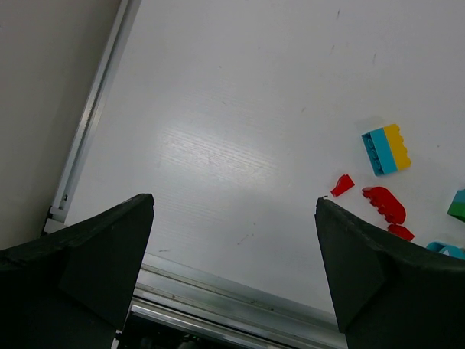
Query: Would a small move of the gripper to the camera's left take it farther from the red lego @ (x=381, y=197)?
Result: yes
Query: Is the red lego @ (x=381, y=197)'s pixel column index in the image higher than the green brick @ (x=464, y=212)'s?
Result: no
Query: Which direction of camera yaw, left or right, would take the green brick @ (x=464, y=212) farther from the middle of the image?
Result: left
